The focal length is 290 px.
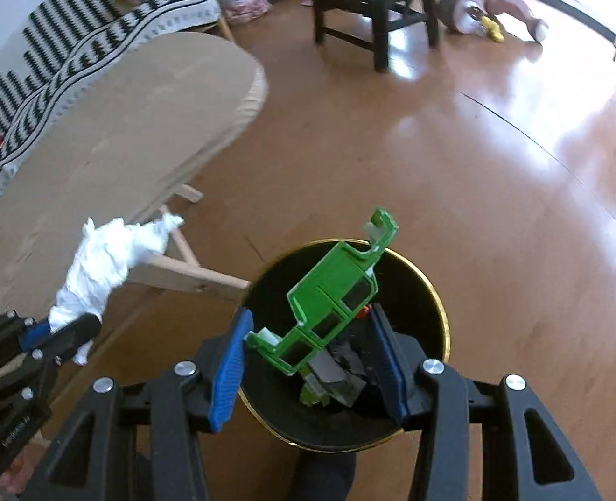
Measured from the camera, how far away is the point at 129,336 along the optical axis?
0.645 metres

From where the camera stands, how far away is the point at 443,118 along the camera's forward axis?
27.60 inches

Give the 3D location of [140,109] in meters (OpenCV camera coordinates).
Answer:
(-0.183, -0.151, 0.244)

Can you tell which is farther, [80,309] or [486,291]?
[486,291]

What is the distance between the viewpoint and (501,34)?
85.8 cm

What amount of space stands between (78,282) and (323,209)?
0.574 metres

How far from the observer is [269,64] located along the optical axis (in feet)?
3.330

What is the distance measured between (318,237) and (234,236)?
212 mm

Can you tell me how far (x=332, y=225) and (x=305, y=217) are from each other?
68 millimetres

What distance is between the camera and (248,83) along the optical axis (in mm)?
207

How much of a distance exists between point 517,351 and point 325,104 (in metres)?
0.851

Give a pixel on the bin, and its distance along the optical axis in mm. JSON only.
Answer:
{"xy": [439, 315], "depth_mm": 278}

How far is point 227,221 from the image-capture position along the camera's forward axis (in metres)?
0.717

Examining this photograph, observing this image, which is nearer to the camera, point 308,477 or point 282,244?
point 308,477

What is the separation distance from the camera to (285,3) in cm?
139.2

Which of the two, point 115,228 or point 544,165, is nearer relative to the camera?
point 115,228

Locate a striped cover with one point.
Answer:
[74, 44]

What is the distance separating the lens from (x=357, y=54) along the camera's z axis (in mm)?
916

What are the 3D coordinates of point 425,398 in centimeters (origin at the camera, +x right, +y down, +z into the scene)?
(3.3, 4.2, 6.9)
